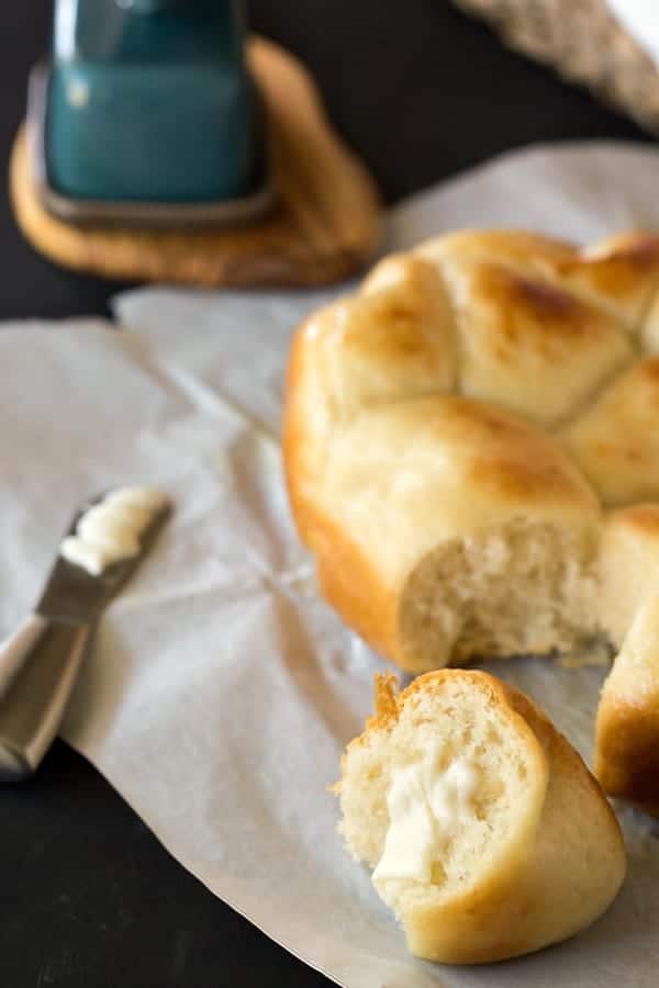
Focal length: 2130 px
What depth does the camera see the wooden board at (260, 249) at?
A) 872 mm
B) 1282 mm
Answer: A) 872 mm
